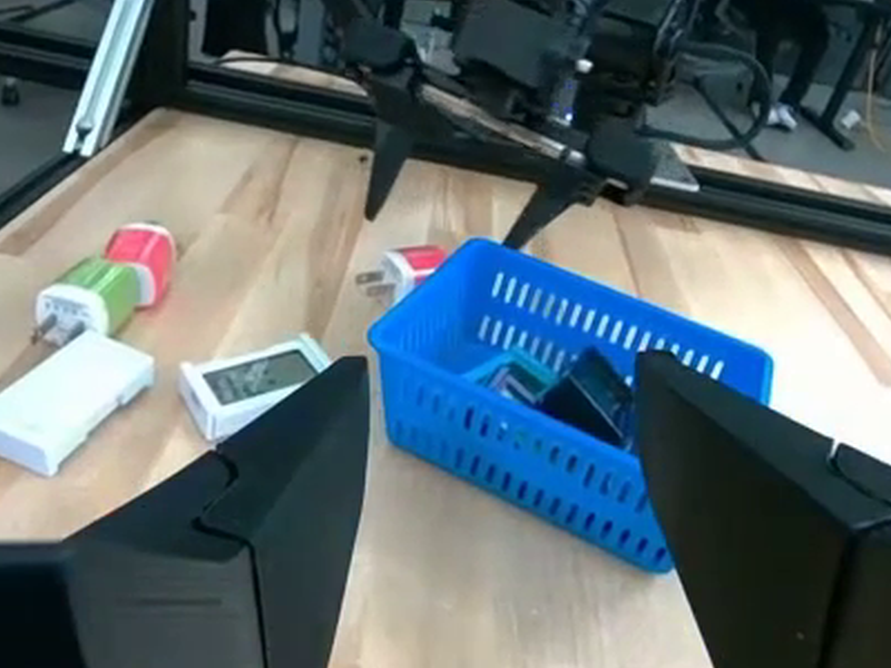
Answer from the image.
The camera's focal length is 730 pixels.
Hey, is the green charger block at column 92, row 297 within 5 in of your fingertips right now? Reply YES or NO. NO
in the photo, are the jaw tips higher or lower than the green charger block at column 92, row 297 lower
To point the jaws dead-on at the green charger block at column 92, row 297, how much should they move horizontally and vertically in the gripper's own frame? 6.5 in left, 2.6 in down
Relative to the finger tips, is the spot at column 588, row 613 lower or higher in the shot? lower
